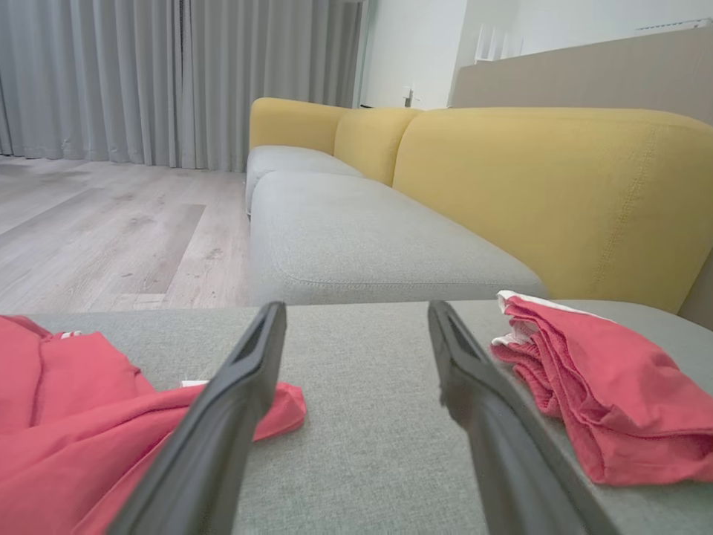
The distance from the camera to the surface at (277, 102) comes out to 258 cm.
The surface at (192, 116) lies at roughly 315 cm from the camera.
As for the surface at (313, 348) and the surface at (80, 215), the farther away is the surface at (80, 215).
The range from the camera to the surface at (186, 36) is 296 cm.
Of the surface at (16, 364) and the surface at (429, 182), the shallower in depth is the surface at (16, 364).
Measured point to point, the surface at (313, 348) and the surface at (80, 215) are 195 cm apart.
